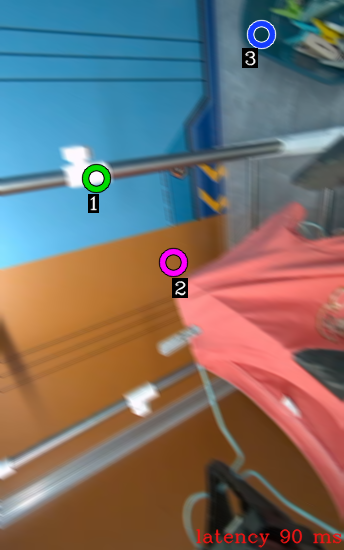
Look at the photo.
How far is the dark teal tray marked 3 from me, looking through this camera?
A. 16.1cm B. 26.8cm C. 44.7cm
C
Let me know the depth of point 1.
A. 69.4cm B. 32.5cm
B
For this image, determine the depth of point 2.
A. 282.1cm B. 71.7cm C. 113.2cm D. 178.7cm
B
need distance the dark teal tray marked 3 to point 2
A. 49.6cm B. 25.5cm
A
